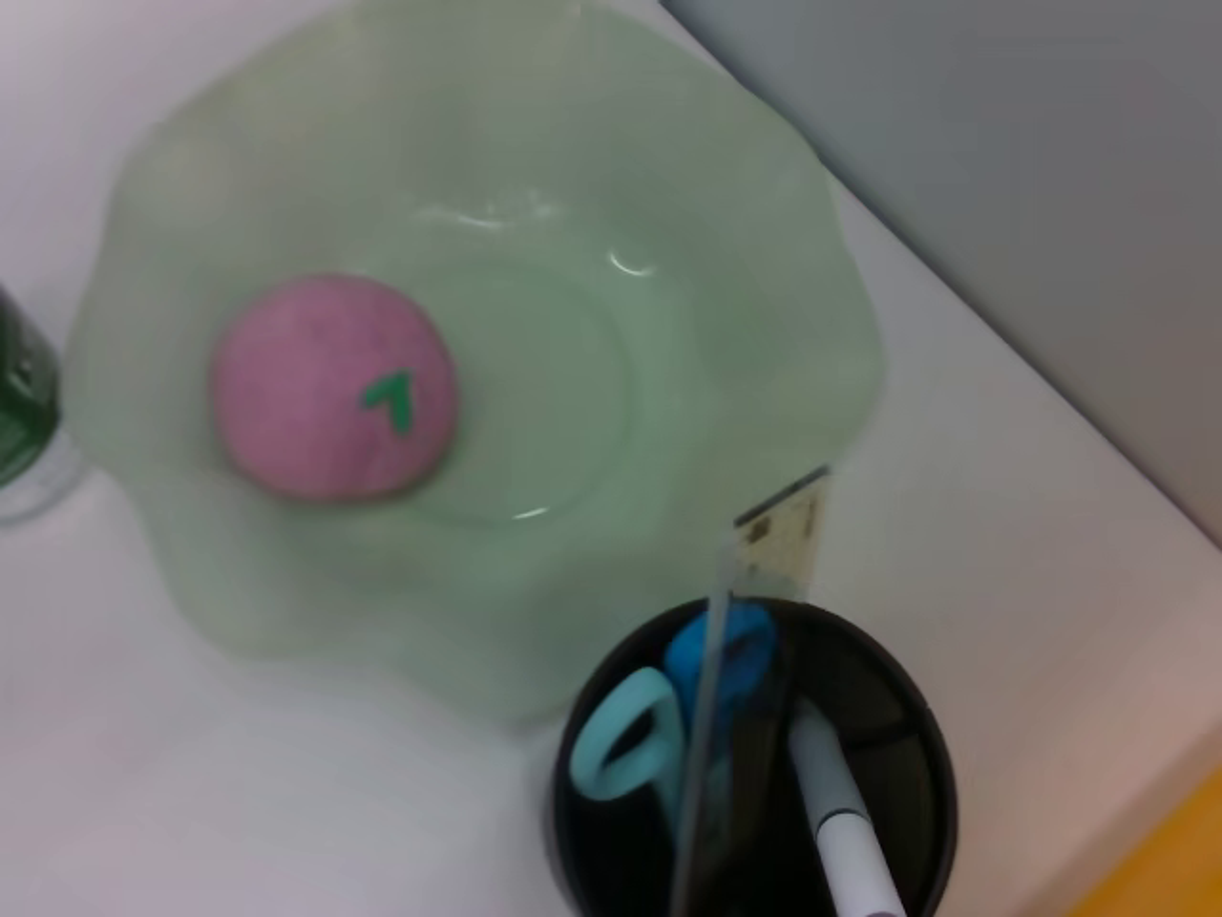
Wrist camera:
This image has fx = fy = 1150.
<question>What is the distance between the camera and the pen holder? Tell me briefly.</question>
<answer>The depth is 246 mm.</answer>
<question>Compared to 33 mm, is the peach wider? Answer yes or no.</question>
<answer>Yes.</answer>
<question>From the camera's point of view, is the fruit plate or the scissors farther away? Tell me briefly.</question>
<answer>The fruit plate is further.</answer>
